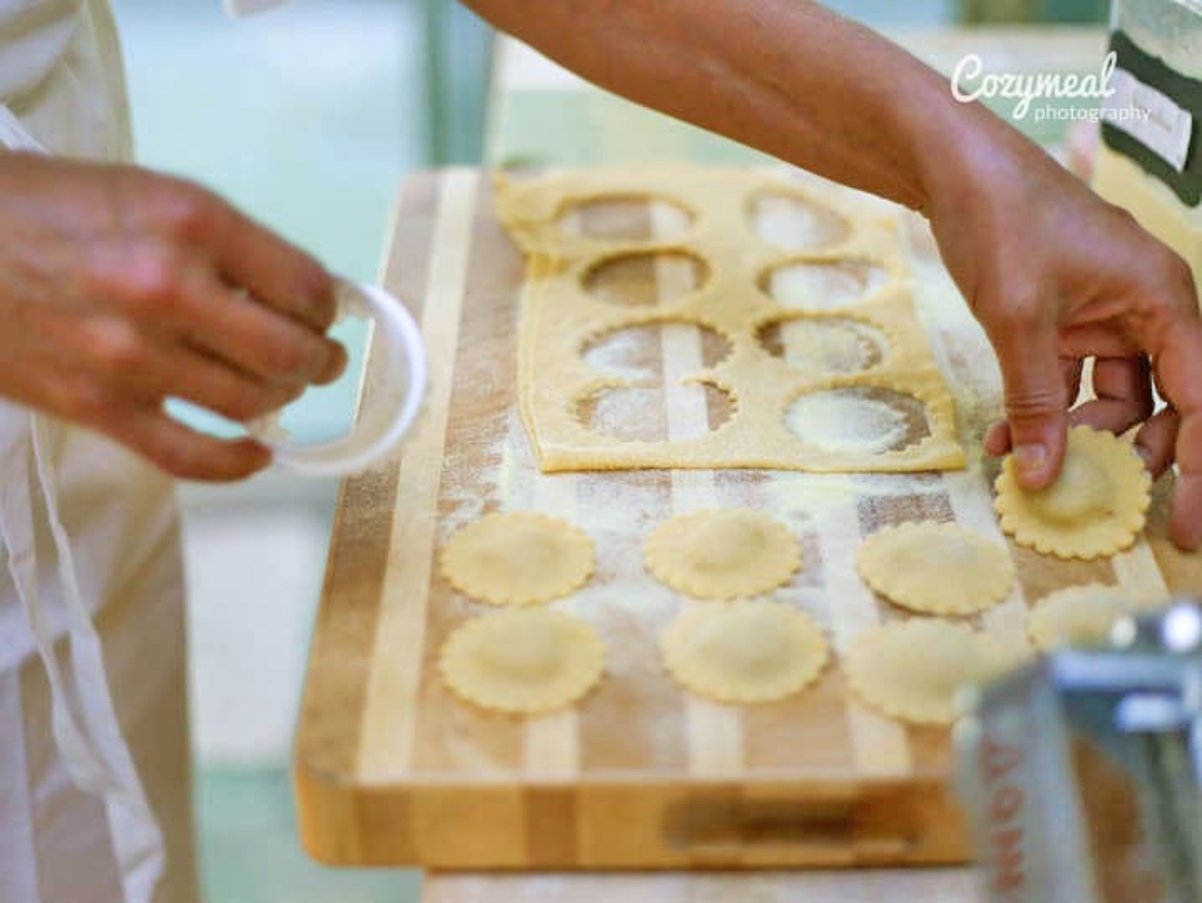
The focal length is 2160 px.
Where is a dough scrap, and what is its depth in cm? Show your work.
Position in the image: (714, 310)
Edge pixels: (526, 273), (941, 377)
Size in pixels = sqrt((941 - 526)^2 + (377 - 273)^2) = 428 px
True size: about 20.0 cm
Depth = focal length * true size / size in pixels = 2160 * 20.0 / 428 = 100.9 cm
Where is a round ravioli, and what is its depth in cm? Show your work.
Position in the image: (744, 650)
Edge pixels: (660, 649), (827, 654)
Size in pixels = sqrt((827 - 660)^2 + (654 - 649)^2) = 167 px
True size: about 6.1 cm
Depth = focal length * true size / size in pixels = 2160 * 6.1 / 167 = 78.9 cm
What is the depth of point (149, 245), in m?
0.70
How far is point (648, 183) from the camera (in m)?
1.14
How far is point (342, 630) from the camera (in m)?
0.80
